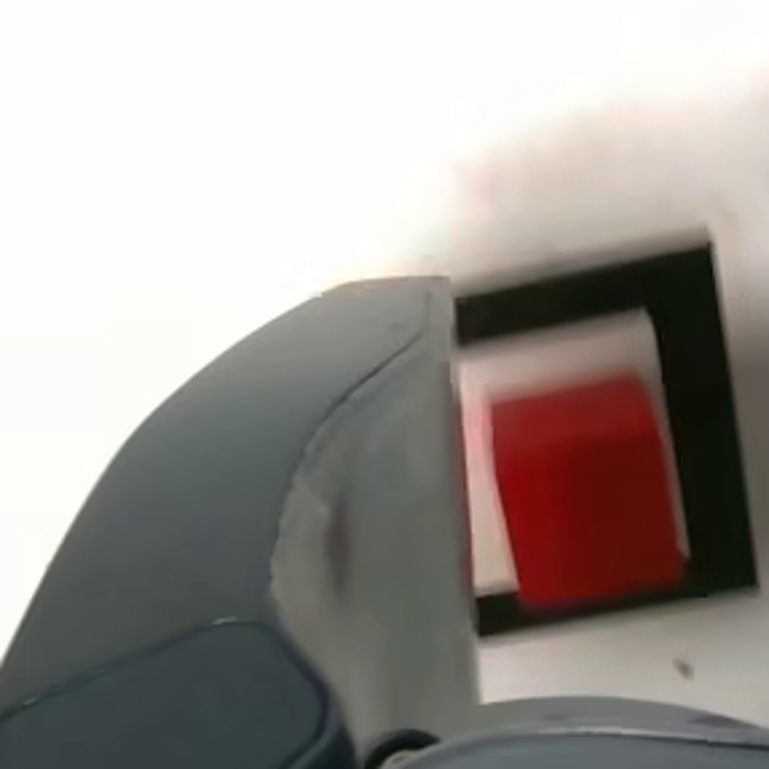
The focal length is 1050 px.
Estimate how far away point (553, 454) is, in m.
0.248
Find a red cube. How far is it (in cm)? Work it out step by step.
Pixel: (582, 491)
Endpoints: (564, 384), (607, 597)
Size in the image = sqrt((607 - 564)**2 + (597 - 384)**2) = 217 px
Real size ~ 5.4 cm
Depth = focal length * real size / size in the image = 1050 * 5.4 / 217 = 26.1 cm
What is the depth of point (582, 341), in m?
0.269
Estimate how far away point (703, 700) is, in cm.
30.9
